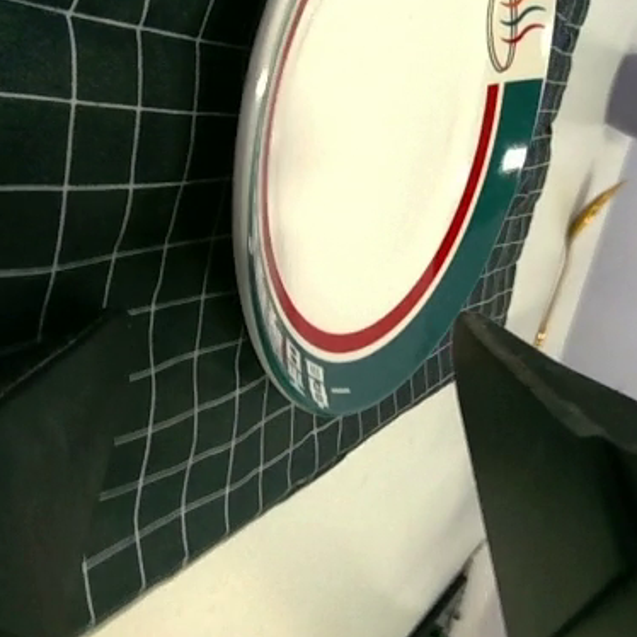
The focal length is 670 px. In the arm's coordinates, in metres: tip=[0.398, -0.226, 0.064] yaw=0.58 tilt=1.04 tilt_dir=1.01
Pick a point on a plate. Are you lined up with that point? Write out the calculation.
Plate: at (377, 118)
Going straight down, the gripper lands at: (243, 304)
Gap right in the image ≈ 0.084 m
Gap up in the image ≈ 0.019 m
Image right, in the arm's axes = (cos(yaw), sin(yaw)) = (cos(0.58), sin(0.58)) = (0.836, 0.548)
Image up, in the arm's axes = (-sin(yaw), cos(yaw)) = (-0.548, 0.836)
Move = gap right × image right + gap up × image up = 0.084 × (0.836, 0.548) + 0.019 × (-0.548, 0.836) = (0.060, 0.062) m
New position = tip + move = (0.398, -0.226) + (0.060, 0.062) = (0.458, -0.164) m
Length of the move = √(0.060² + 0.062²) = 0.086 m
Lined up (within 0.02 m)? 0.086 ≥ 0.02, so no
